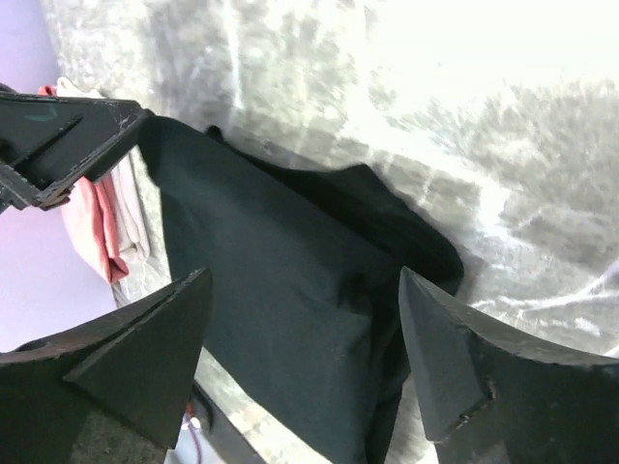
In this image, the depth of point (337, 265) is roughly 181 millimetres.
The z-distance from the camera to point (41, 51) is 582 millimetres.
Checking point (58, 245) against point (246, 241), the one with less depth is point (246, 241).
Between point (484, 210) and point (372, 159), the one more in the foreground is point (484, 210).
